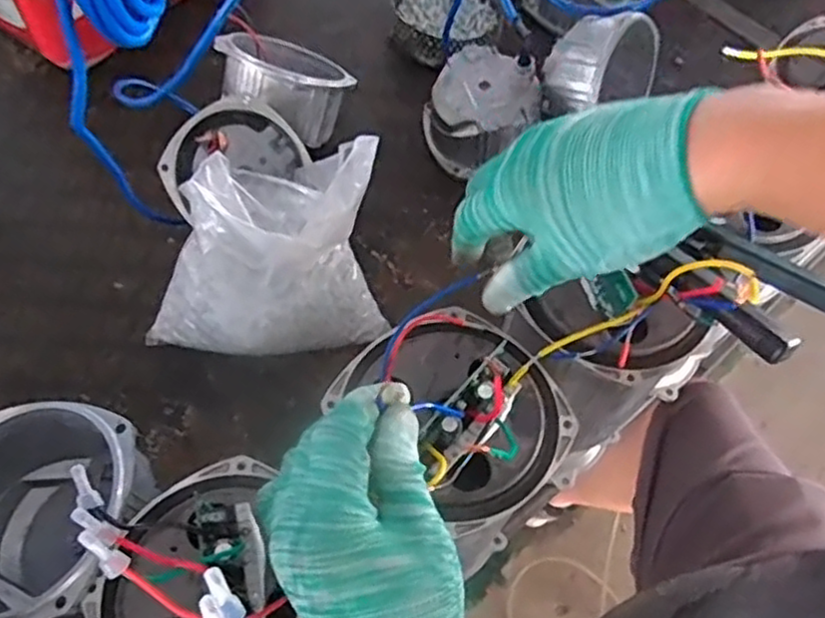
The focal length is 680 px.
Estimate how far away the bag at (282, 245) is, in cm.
62.1
